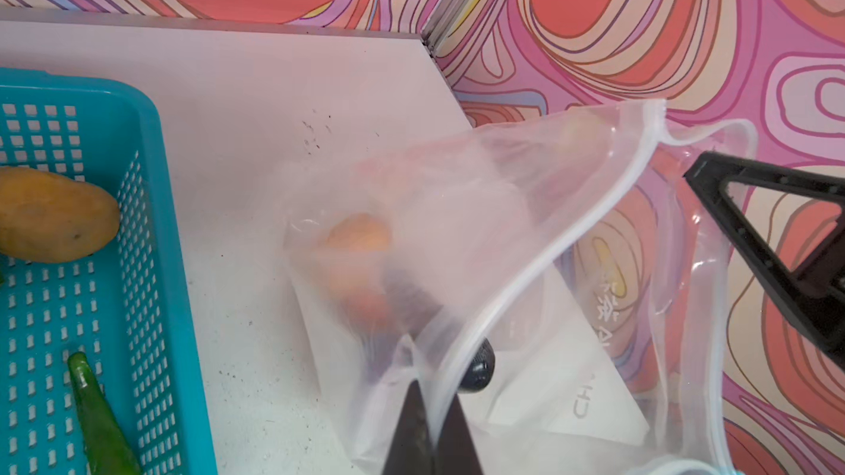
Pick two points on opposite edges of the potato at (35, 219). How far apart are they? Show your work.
True span ≈ 6.3 cm
Endpoints: (27, 260), (46, 171)
Span in pixels = sqrt((46 - 27)^2 + (260 - 171)^2) = 91 px
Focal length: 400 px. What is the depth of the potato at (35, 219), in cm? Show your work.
Depth = focal length * true span / span in pixels = 400 * 6.3 / 91 = 27.7 cm
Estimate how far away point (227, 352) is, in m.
0.35
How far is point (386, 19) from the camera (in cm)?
72.8
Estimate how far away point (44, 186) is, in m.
0.29
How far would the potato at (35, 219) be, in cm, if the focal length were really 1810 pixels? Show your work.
Depth = focal length * true span / span in pixels = 1810 * 6.3 / 91 = 125.3 cm
